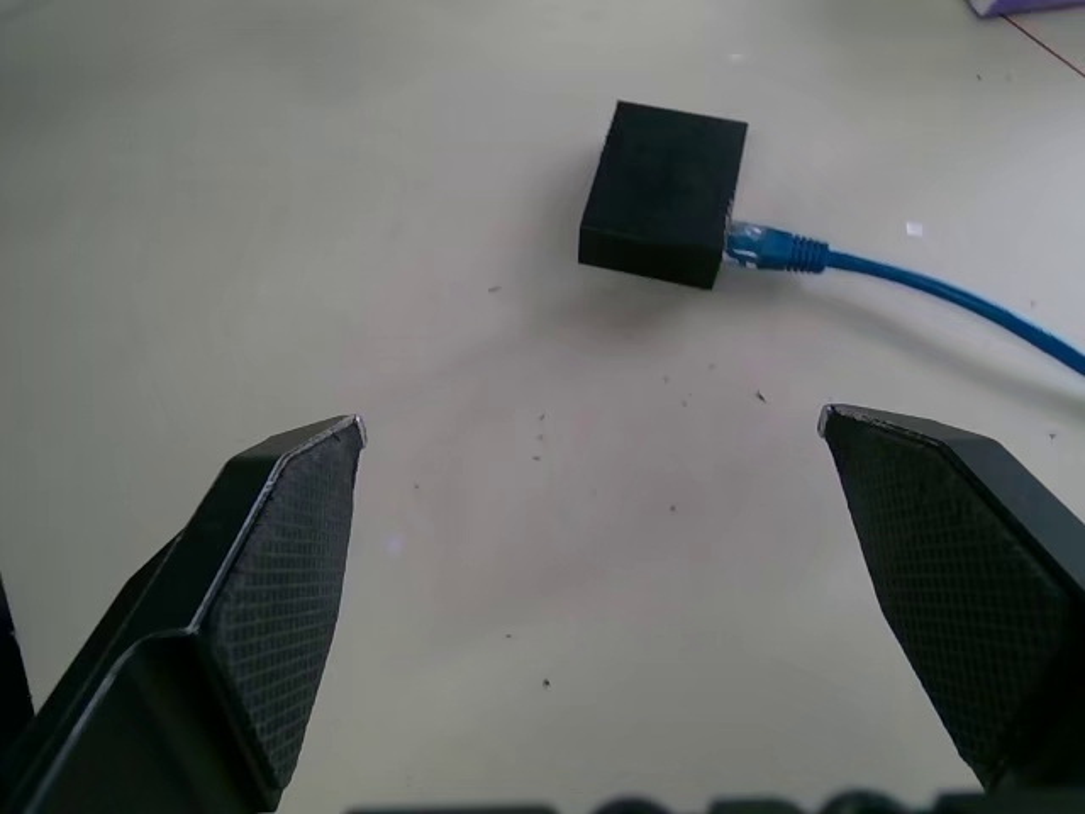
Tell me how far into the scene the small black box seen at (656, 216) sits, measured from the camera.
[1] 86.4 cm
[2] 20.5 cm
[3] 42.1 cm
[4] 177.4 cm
[2]
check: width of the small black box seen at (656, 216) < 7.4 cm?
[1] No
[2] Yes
[2]
